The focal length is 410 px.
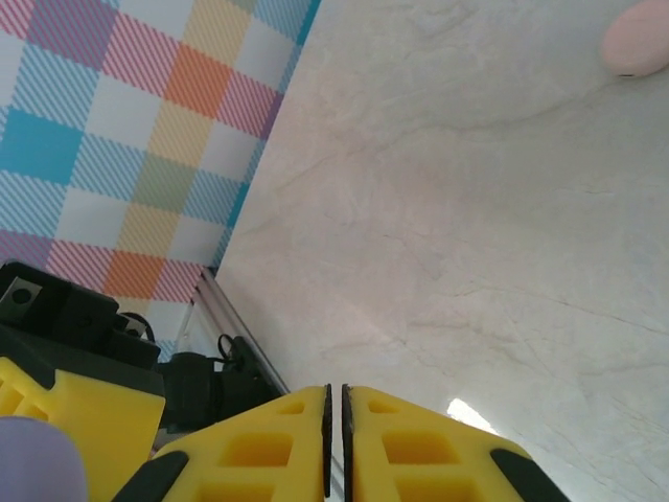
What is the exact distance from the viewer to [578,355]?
0.274 metres

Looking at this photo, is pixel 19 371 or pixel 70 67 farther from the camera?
pixel 70 67

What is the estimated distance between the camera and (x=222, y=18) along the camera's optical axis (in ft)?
2.075

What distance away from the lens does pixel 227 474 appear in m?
0.057

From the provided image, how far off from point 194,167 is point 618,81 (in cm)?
60.1

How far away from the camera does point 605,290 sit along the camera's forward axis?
0.269 metres

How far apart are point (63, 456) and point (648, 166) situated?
333mm

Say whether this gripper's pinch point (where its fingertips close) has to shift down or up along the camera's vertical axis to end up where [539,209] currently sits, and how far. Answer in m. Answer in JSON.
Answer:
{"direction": "up", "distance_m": 0.068}

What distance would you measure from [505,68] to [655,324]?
239mm

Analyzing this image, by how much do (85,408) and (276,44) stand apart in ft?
2.309

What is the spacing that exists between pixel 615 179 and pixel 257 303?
0.464m

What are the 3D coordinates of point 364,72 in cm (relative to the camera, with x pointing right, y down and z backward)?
(4.4, -22.7, -51.7)

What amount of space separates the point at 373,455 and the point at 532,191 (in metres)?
0.311

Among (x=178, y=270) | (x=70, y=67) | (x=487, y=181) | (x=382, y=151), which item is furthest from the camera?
(x=178, y=270)

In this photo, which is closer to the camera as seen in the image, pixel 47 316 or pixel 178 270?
pixel 47 316

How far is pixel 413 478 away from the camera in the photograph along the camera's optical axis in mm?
56

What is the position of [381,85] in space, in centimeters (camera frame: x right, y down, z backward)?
(6.1, -19.9, -48.7)

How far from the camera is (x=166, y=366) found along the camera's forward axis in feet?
1.559

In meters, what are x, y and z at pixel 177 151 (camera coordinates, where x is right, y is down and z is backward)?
(-0.251, -0.167, -0.675)

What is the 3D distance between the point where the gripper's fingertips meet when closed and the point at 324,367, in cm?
38.7

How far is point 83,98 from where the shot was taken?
580 millimetres

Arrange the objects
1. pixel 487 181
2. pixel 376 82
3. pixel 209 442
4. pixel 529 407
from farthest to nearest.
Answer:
pixel 376 82, pixel 487 181, pixel 529 407, pixel 209 442

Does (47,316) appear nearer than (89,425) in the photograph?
No

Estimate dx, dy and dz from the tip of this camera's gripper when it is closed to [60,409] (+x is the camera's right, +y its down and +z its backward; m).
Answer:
(-0.072, 0.006, -0.013)

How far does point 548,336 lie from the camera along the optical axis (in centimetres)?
29.1

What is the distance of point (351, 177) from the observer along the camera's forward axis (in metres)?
0.496

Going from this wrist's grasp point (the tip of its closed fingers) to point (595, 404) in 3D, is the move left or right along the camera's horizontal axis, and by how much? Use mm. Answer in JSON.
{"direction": "right", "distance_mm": 169}
